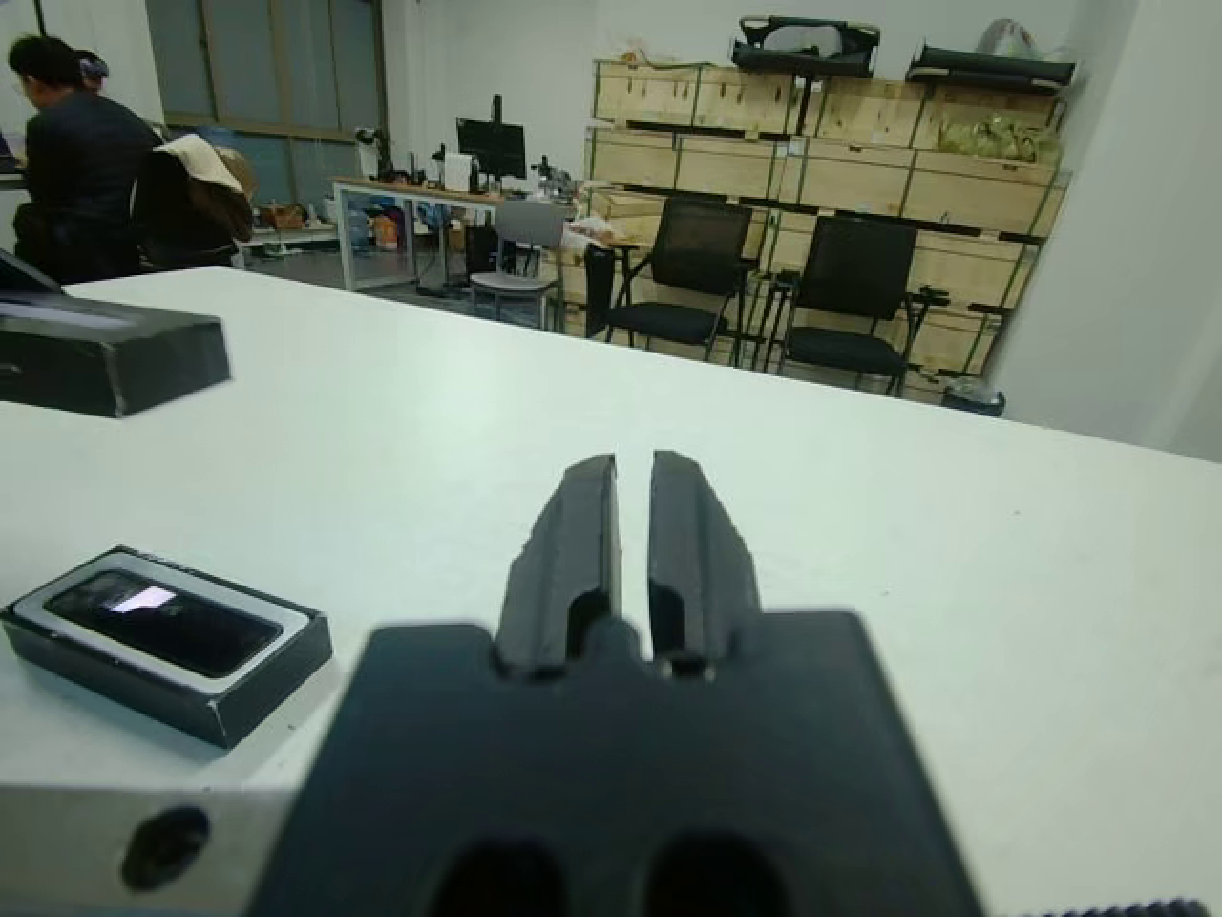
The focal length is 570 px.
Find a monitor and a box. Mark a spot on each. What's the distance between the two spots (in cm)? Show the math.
Monitor: pixel (499, 144), depth ≈ 362.8 cm
Box: pixel (222, 715), depth ≈ 18.1 cm
Difference across the image ≈ 240.0 cm
Depth difference = 362.8 - 18.1 = 344.7 cm
Distance = √(difference across the image² + depth difference²) = √(240.0² + 344.7²) = 420.0 cm
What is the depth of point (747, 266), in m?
2.50
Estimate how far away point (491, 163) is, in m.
3.69
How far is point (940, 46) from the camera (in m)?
2.41
